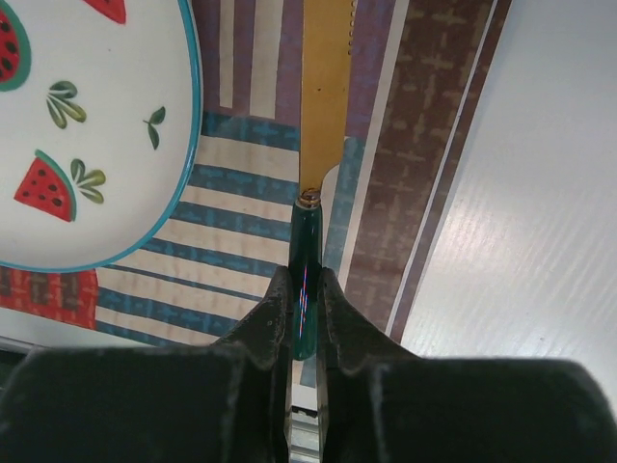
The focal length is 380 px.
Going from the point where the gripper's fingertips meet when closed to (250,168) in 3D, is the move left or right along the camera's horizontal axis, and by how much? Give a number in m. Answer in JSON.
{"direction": "left", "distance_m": 0.026}

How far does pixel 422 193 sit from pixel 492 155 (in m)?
0.031

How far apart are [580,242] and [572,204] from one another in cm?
2.0

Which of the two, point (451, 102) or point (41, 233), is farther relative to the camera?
point (41, 233)

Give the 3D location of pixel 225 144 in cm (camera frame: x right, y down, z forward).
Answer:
(-3.8, -3.9, 16.7)

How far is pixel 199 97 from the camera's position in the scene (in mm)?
137

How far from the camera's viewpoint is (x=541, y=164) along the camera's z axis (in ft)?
0.497

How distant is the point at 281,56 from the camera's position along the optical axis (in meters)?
0.146

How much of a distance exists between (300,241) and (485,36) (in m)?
0.098

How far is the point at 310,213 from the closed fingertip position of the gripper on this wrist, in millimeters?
30

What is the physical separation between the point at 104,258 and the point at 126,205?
2.9 cm

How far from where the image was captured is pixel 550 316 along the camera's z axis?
186 mm

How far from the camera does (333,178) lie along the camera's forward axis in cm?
16.7

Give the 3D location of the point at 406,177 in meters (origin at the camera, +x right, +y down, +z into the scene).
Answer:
(0.041, -0.023, 0.162)

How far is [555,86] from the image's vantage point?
0.451ft

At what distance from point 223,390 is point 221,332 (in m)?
0.189

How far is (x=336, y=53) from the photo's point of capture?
0.106 meters

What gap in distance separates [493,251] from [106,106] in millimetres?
183

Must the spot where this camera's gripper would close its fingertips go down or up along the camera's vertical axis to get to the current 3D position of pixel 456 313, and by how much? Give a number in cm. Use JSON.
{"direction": "down", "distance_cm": 2.5}

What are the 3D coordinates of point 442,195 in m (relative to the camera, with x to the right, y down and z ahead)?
(0.057, -0.016, 0.163)

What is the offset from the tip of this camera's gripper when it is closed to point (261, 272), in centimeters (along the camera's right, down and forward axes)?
(-2.4, 0.5, 4.9)

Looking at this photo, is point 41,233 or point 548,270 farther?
point 41,233

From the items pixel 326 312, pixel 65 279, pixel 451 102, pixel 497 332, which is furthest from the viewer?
pixel 65 279

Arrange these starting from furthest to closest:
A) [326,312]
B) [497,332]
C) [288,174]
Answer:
[497,332] > [288,174] > [326,312]

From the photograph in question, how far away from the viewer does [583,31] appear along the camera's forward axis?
128 mm

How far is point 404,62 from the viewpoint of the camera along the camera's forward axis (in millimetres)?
140

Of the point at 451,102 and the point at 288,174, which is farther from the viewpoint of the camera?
the point at 288,174
